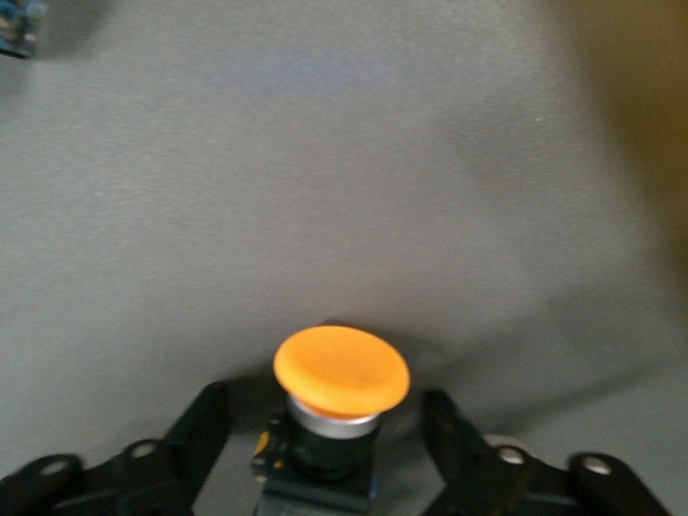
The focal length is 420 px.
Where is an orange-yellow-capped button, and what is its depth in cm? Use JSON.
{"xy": [342, 371], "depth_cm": 11.9}
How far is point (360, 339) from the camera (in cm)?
13.1
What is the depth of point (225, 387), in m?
0.15
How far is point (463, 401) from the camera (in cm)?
14.6
